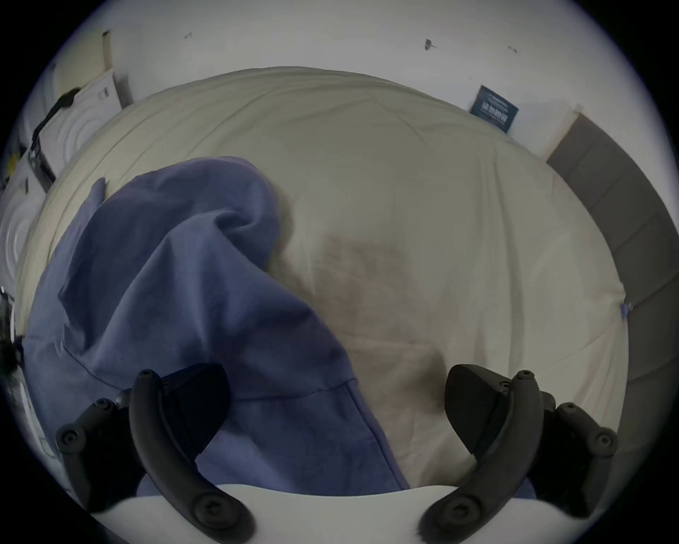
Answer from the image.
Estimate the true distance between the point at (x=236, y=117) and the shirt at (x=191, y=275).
Around 196 millimetres
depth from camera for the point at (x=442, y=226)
Around 115 millimetres
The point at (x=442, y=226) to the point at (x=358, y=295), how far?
Around 74 millimetres
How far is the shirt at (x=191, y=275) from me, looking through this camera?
Around 69 millimetres
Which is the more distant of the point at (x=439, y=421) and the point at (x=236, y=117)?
The point at (x=236, y=117)
